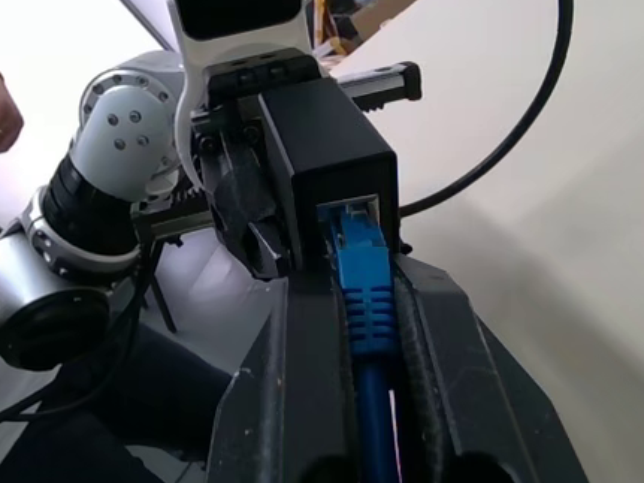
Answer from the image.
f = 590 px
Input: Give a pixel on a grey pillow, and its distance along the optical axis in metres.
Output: This image doesn't seem to have a grey pillow in it.
Input: Who is nearer to the camera, the surface at (454, 320) or the box located at (338, 180)? Tell me briefly.
Output: Should be the surface at (454, 320).
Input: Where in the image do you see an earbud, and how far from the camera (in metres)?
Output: I'd need a view that shows the earbud, and this one doesn't.
Input: Can you tell how far the surface at (622, 353) is from the camera? Tell me briefly.
Output: Somewhere near 0.217 metres.
